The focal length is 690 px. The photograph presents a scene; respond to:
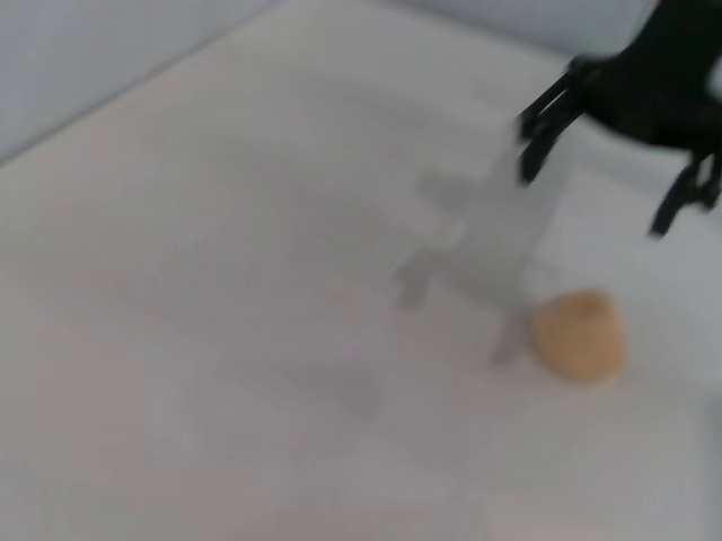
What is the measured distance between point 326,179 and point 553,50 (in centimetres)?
45.4

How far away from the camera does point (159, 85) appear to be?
60.8 centimetres

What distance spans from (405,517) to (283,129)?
1.197 feet

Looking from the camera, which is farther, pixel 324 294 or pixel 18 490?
pixel 324 294

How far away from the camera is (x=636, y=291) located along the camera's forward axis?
0.513 m

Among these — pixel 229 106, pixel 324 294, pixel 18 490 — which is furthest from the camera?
pixel 229 106

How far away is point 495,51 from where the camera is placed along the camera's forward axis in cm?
82.3

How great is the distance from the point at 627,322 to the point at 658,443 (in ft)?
0.338

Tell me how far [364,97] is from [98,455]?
0.446 metres

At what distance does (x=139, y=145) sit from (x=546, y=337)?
331 millimetres

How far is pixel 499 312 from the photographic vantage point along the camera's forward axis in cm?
46.3

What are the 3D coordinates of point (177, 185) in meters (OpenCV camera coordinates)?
(-0.128, -0.064, 0.501)

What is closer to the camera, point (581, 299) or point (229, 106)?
point (581, 299)

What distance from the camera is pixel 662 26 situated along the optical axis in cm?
35.9

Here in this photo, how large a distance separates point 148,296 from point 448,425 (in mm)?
191

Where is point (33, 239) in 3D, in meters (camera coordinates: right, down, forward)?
(-0.199, -0.021, 0.431)

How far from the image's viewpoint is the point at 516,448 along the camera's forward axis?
1.249ft

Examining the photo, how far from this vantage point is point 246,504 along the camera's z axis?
1.065 feet

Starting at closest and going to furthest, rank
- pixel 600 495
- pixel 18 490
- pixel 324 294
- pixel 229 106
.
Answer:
pixel 18 490
pixel 600 495
pixel 324 294
pixel 229 106

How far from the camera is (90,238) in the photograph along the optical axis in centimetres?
44.0

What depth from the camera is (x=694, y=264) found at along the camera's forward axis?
1.825ft

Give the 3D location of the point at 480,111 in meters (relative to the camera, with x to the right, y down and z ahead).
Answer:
(0.127, -0.164, 0.693)

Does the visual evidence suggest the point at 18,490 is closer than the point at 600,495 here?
Yes
